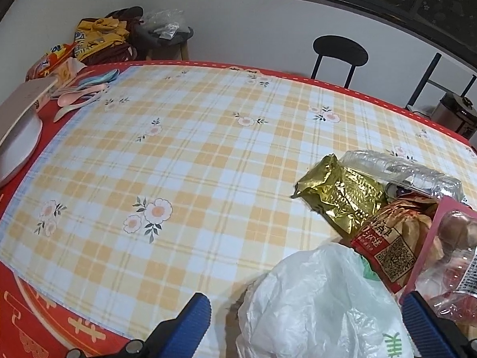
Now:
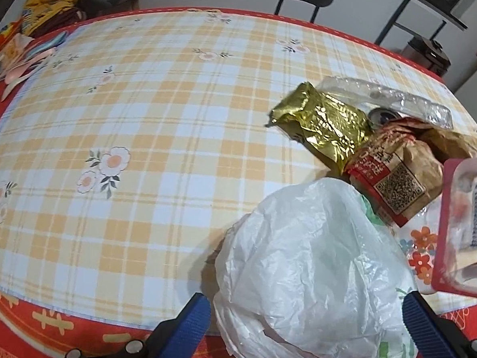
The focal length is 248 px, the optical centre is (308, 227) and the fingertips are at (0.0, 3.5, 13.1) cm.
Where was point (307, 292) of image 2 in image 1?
[310, 337]
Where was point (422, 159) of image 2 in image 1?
[418, 233]
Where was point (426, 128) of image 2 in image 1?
[431, 203]
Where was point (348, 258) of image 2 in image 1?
[342, 310]
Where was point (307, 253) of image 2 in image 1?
[311, 307]
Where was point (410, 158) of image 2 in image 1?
[407, 232]
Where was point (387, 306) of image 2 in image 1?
[374, 348]
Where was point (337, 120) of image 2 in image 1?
[355, 194]
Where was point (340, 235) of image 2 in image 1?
[337, 293]
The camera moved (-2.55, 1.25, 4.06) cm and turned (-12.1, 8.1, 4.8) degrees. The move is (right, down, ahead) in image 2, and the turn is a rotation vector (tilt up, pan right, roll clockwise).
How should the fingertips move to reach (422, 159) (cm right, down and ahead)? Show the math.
Match in image 1: (418, 233)
Lens distortion: too large to triangulate
Depth ≈ 20.6 cm
Right of the camera ≈ 10.6 cm
Down from the camera ≈ -6.4 cm
Offset = (right, down, depth) - fingertips = (10.6, -6.4, 20.6) - (0.0, 3.5, 13.1) = (10.6, -9.9, 7.5) cm
Would closing now pinch that exact spot? no
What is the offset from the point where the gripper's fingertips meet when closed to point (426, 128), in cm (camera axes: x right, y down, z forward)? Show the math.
Match in image 1: (431, 203)
Lens distortion: too large to triangulate
Depth ≈ 23.5 cm
Right of the camera ≈ 13.1 cm
Down from the camera ≈ -10.9 cm
Offset = (right, down, depth) - fingertips = (13.1, -10.9, 23.5) - (0.0, 3.5, 13.1) = (13.1, -14.4, 10.4) cm
Would closing now pinch that exact spot? no
